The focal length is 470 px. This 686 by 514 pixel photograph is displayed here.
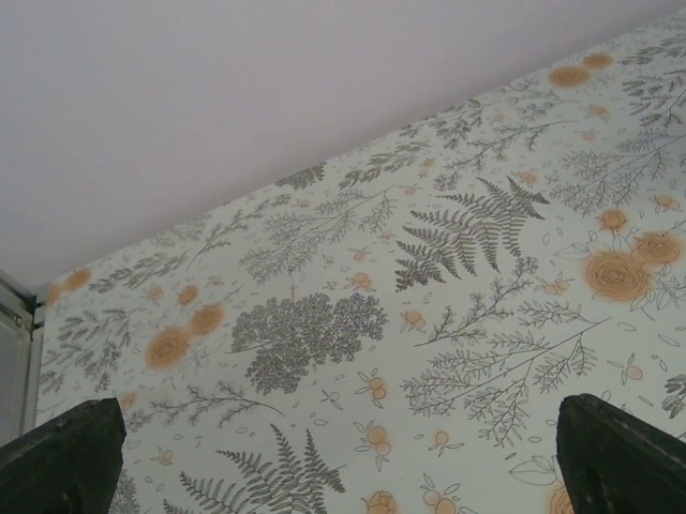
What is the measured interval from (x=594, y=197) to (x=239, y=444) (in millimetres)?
349

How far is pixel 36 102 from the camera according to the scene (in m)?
0.386

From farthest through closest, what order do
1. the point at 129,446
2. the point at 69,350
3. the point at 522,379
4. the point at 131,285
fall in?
the point at 131,285, the point at 69,350, the point at 129,446, the point at 522,379

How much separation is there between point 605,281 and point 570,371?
8.0 centimetres

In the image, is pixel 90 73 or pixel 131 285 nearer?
pixel 90 73

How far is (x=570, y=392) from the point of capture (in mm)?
305

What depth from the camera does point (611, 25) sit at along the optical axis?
532 millimetres

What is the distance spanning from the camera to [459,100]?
0.529 meters

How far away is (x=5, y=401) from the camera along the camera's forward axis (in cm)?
42.1

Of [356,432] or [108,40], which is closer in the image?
[356,432]

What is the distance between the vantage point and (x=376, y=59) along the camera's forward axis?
468 millimetres

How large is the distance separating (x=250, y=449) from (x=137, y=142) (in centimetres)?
30.1

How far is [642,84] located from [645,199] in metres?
0.164

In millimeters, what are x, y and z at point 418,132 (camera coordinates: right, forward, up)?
(81, 504, 135)

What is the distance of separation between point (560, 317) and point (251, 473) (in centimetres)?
24.4

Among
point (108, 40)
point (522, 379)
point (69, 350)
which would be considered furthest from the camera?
point (69, 350)

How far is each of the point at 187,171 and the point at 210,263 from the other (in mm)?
103

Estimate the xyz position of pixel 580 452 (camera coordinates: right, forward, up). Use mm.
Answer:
(44, 87, -36)

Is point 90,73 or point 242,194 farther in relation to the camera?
point 242,194

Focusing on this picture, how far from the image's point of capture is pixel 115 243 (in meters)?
0.498

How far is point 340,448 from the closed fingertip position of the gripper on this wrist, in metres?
0.238

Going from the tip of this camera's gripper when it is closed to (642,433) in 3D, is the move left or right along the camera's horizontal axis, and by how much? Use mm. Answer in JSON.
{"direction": "right", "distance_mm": 48}

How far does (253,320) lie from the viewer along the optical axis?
39.5cm

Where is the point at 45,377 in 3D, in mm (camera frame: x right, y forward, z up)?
(-267, 405, -108)

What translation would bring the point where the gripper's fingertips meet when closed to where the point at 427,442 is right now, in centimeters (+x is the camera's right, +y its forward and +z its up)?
(5.6, 20.9, -8.7)

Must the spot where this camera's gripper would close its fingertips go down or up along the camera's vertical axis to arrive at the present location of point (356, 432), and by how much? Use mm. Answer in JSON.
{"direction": "down", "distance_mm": 86}

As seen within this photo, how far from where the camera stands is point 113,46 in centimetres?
38.0
